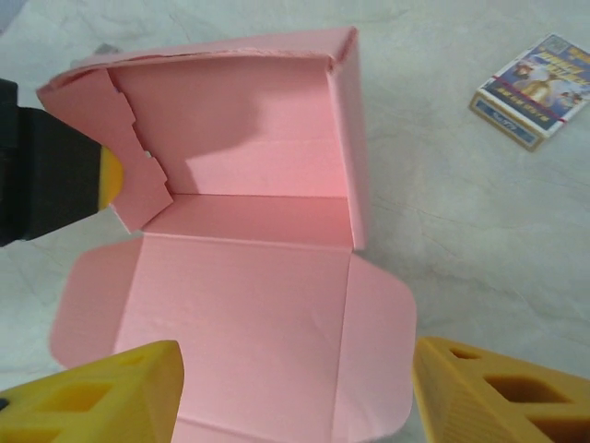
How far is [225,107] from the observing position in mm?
189

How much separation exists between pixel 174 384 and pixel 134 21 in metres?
0.388

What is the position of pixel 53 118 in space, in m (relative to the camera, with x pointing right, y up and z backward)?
(-0.106, 0.047, -0.160)

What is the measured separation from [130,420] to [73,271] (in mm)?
199

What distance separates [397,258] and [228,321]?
11.5cm

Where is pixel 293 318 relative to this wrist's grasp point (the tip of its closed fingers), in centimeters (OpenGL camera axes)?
(0.0, -1.6, -10.0)

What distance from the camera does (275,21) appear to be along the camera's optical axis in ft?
1.123

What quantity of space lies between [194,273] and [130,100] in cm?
10.4

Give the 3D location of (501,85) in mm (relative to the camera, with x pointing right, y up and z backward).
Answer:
(155, 101, -264)

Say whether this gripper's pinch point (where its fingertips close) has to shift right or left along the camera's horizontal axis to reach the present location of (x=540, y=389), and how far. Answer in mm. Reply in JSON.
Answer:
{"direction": "right", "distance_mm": 45}

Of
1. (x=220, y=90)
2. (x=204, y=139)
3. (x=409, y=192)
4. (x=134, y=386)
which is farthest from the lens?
(x=409, y=192)

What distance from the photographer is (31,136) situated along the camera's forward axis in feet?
0.508

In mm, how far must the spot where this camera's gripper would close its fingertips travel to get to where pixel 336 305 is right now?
99

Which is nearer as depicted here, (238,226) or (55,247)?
(238,226)

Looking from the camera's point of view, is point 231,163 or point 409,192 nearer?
point 231,163

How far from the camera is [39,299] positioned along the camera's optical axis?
0.813 feet

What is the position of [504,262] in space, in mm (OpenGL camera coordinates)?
(136, -25, -229)

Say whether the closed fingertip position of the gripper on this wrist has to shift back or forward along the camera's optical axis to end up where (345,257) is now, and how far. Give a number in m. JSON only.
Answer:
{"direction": "forward", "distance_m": 0.104}

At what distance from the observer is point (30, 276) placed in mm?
255

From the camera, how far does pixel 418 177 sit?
0.853 feet

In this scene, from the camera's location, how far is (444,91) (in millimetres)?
290

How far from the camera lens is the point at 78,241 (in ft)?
0.865

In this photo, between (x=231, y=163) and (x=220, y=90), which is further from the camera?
(x=231, y=163)

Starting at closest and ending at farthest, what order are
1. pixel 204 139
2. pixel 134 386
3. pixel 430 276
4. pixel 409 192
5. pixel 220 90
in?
pixel 134 386 → pixel 220 90 → pixel 204 139 → pixel 430 276 → pixel 409 192

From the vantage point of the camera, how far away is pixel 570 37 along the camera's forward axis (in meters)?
0.301

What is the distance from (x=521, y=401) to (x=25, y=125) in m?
0.196

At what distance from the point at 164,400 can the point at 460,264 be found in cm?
20.4
